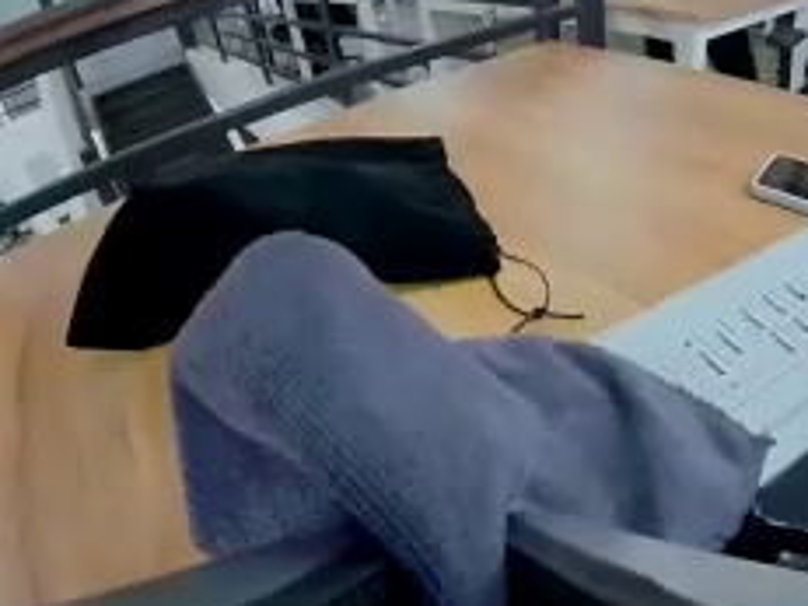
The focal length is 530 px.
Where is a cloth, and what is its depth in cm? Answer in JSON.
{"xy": [383, 197], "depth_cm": 38.7}
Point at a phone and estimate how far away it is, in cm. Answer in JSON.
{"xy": [795, 183], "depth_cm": 39.6}
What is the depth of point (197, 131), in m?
0.731
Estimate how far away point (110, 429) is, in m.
0.297
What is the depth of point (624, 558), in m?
0.076
